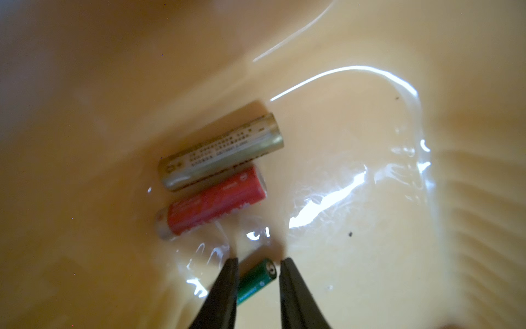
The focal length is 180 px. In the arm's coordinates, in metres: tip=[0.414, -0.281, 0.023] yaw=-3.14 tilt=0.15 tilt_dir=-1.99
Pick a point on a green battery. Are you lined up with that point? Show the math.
Green battery: at (262, 274)
Where the gripper would land: (261, 265)
Gap right in the image ≈ 0.000 m
Gap up in the image ≈ -0.002 m
Image right, in the arm's axes = (cos(yaw), sin(yaw)) = (cos(-3.14), sin(-3.14)) = (-1.000, -0.002)
Image up, in the arm's axes = (-sin(yaw), cos(yaw)) = (0.002, -1.000)
Move = gap right × image right + gap up × image up = 0.000 × (-1.000, -0.002) + (-0.002) × (0.002, -1.000) = (0.000, 0.002) m
Target = tip + move = (0.414, -0.281) + (0.000, 0.002) = (0.414, -0.279) m
Distance to move = √(0.000² + 0.002²) = 0.002 m
Lined up (within 0.02 m)? 0.002 < 0.02, so yes
